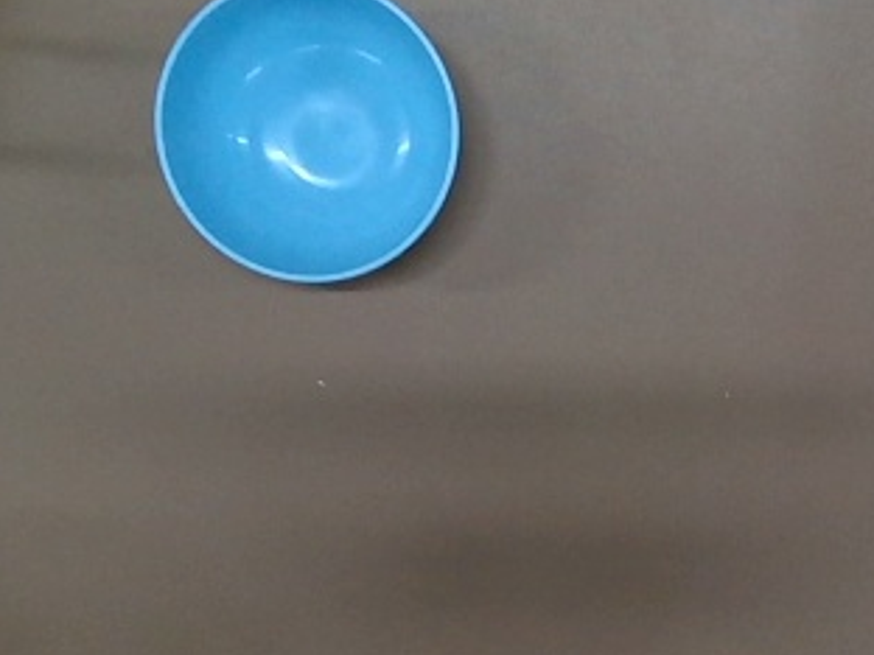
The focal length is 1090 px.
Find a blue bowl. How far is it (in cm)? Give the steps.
Pixel: (309, 127)
Endpoints: (158, 127), (458, 127)
Span in the image = 458 − 158 = 300 px
Actual span ≈ 13.4 cm
Distance from the camera = focal length × actual span ÷ span in the image = 1090 × 13.4 ÷ 300 = 48.7 cm
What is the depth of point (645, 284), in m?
0.546
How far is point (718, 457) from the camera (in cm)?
56.2
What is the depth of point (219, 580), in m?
0.573
